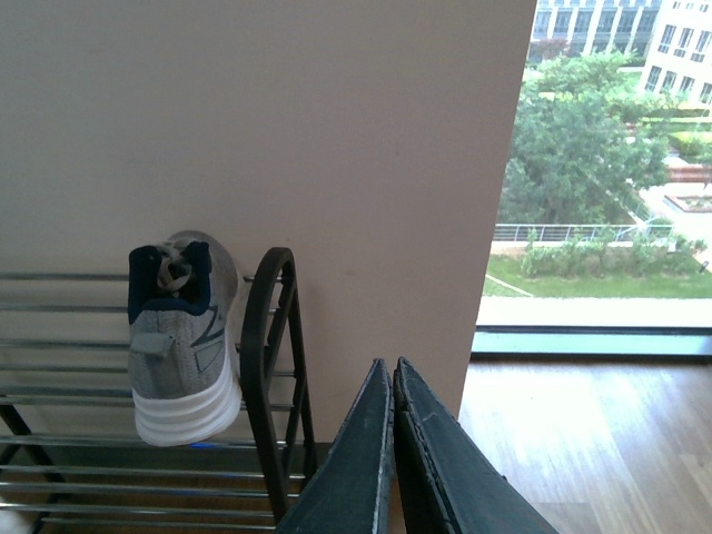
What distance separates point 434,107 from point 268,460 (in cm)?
38.0

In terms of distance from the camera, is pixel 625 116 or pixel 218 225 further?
pixel 625 116

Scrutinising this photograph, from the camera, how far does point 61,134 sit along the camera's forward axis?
0.469 metres

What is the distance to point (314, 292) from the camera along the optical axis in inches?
22.42

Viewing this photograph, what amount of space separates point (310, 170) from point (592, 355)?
1060 mm

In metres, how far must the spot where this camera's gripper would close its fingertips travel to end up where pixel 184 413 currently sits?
0.260

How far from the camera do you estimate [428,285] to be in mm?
566

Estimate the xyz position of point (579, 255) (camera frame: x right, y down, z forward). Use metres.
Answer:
(0.578, -0.044, 1.144)

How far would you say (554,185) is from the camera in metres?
1.030

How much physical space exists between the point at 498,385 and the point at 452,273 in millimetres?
687

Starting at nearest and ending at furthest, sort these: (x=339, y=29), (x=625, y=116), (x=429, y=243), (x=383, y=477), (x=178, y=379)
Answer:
(x=383, y=477)
(x=178, y=379)
(x=339, y=29)
(x=429, y=243)
(x=625, y=116)

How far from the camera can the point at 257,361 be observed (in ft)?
1.190

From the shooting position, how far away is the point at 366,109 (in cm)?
45.2

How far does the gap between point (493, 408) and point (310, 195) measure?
79.6 cm

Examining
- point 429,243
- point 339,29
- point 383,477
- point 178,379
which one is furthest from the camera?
point 429,243

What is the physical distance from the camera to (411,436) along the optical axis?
0.252 feet

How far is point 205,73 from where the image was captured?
1.433 ft

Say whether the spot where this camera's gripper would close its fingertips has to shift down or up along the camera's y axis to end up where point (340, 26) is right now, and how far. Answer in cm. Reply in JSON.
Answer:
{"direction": "up", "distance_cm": 25.4}

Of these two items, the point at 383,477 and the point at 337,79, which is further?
the point at 337,79

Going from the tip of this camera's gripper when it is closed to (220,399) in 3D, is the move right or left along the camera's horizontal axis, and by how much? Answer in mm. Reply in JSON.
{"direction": "left", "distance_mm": 110}

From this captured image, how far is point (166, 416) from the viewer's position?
311 mm

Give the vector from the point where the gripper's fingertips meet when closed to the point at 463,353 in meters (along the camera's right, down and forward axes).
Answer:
(0.144, 0.092, 0.528)

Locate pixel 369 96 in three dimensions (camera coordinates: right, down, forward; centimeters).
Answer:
(1.4, -17.8, 44.5)

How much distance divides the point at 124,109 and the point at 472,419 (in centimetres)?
92.8

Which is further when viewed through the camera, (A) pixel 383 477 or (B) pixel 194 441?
(B) pixel 194 441

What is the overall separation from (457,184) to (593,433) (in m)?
0.801

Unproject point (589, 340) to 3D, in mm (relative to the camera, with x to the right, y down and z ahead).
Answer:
(649, 191, 1227)
